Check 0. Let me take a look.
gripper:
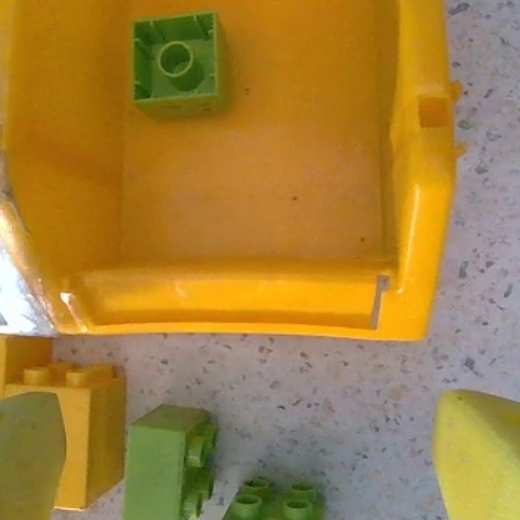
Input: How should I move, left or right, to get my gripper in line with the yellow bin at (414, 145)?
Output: right
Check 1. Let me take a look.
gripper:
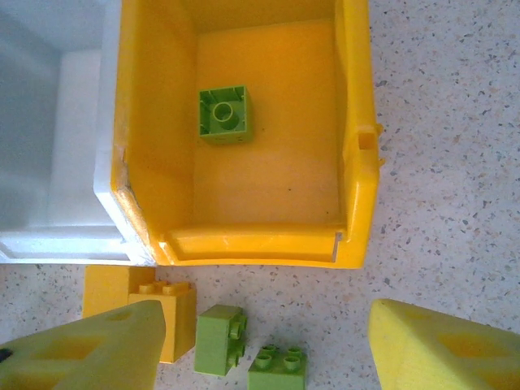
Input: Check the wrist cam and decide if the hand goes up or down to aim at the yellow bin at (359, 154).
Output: up
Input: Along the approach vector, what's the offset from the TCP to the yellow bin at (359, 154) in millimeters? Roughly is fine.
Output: 57 mm
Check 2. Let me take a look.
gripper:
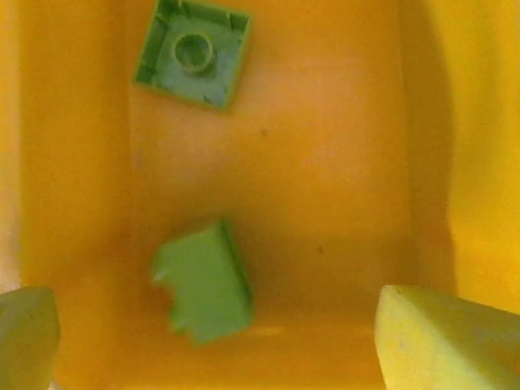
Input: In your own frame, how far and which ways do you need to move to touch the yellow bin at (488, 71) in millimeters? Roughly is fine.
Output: right: 61 mm / up: 34 mm / forward: 37 mm
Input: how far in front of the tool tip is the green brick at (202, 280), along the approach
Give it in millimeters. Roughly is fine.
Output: 44 mm
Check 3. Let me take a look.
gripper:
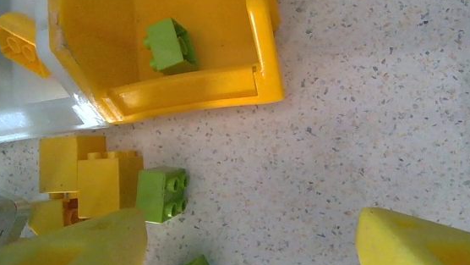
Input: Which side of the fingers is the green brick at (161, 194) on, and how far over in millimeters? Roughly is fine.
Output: left: 54 mm
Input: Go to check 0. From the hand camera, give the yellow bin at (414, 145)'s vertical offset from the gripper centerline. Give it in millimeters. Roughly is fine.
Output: up: 26 mm
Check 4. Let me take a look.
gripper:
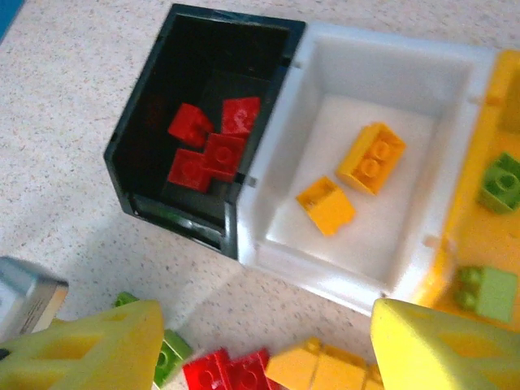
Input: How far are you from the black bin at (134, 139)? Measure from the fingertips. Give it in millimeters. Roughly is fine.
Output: 216 mm
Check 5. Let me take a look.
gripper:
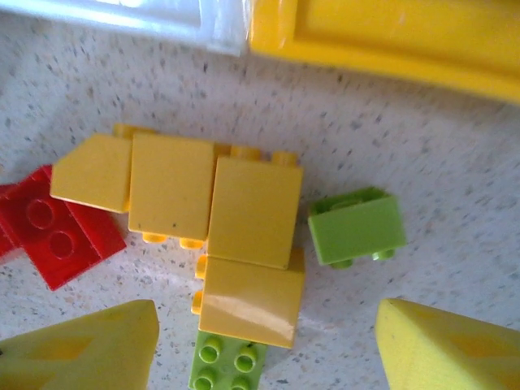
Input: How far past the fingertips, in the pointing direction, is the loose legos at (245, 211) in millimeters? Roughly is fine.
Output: 35 mm
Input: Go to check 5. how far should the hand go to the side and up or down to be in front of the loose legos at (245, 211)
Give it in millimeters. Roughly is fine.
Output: left: 8 mm / up: 16 mm
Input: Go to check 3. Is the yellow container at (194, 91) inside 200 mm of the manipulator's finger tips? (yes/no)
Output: yes
